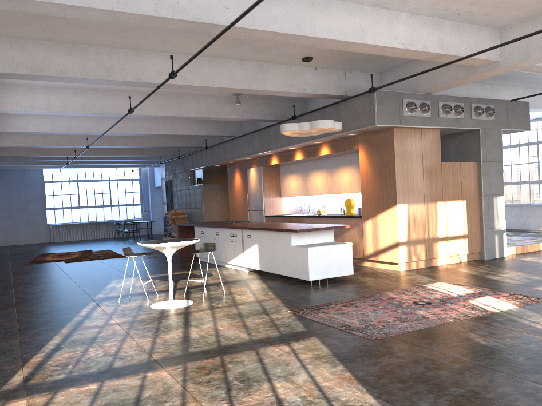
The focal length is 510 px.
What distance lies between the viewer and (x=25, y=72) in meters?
7.49

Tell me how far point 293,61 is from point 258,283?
4.07 meters

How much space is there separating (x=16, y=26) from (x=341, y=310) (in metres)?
5.73

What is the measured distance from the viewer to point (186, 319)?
6440 millimetres

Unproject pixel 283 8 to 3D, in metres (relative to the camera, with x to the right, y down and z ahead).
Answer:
(0.14, -2.34, 6.15)

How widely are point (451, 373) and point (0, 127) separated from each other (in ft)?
39.6

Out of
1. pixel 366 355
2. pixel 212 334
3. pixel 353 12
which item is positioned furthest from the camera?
pixel 353 12

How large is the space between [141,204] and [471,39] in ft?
72.2

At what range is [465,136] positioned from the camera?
420 inches

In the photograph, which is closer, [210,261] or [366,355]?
[366,355]

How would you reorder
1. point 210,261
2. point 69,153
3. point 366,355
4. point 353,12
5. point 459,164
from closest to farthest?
point 366,355 < point 353,12 < point 459,164 < point 210,261 < point 69,153

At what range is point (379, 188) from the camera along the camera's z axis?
9.81 metres

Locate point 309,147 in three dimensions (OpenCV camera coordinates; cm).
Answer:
(92, -131, 1203)

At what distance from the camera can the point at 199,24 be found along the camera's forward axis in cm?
576

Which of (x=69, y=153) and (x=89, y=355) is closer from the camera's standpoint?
(x=89, y=355)

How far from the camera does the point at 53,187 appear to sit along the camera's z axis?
2521 cm

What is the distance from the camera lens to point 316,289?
8.04 meters

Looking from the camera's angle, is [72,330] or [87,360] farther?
[72,330]

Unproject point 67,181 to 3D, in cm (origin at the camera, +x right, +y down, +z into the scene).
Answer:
(-1006, -105, 2551)

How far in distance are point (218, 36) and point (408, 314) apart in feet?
12.8

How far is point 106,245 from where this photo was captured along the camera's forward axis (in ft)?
67.8

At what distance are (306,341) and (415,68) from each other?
6.42 m

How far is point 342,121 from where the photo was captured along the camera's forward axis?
9.99 metres
